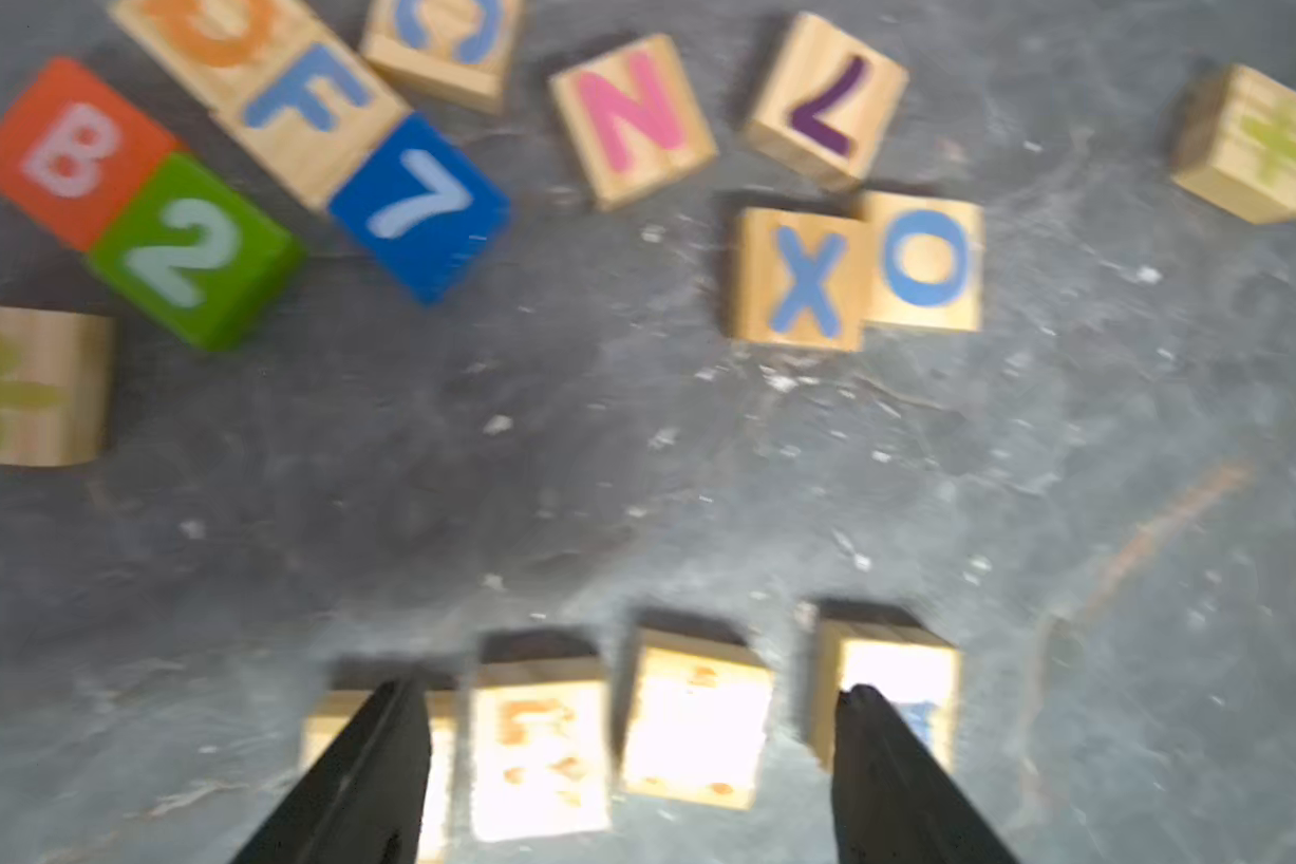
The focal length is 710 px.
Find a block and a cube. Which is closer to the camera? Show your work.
Block: at (11, 372), depth ≈ 14.5 cm
Cube: at (820, 116), depth ≈ 17.3 cm
Depths: 14.5 < 17.3
Closer to the camera: block
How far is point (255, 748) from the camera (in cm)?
15.9
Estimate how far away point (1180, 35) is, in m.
0.206
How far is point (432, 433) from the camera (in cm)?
16.9
